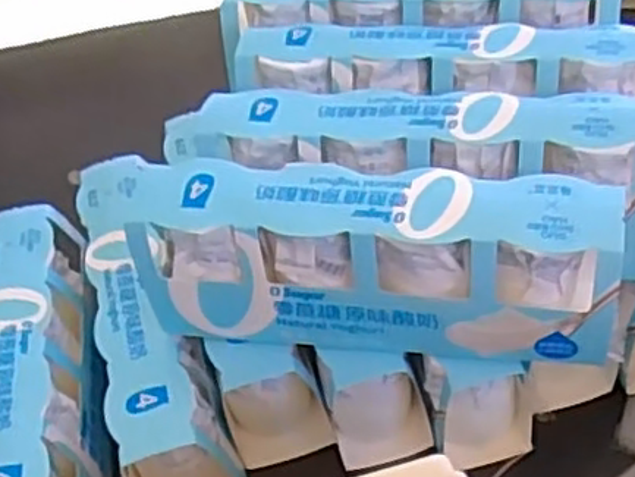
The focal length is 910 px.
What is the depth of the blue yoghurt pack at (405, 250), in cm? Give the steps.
Endpoints: (126, 237), (625, 262)
True span ≈ 29.0 cm
Apparent span = √((625 − 126)² + (262 − 237)²) = 500 px
Distance from the camera = focal length × true span ÷ apparent span = 910 × 29.0 ÷ 500 = 52.8 cm
